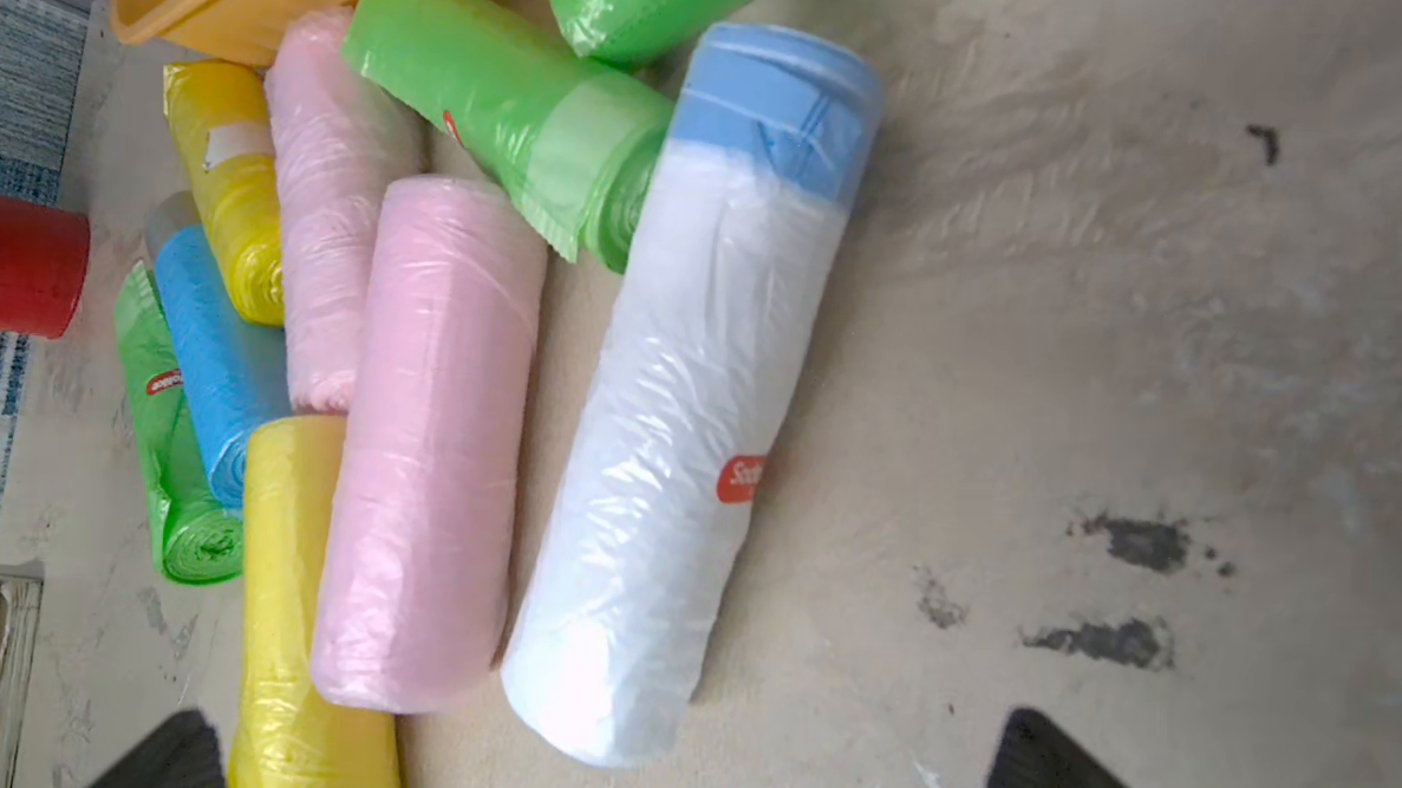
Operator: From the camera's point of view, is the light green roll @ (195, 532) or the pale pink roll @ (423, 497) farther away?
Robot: the light green roll
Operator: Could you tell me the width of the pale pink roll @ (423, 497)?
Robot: 5 centimetres
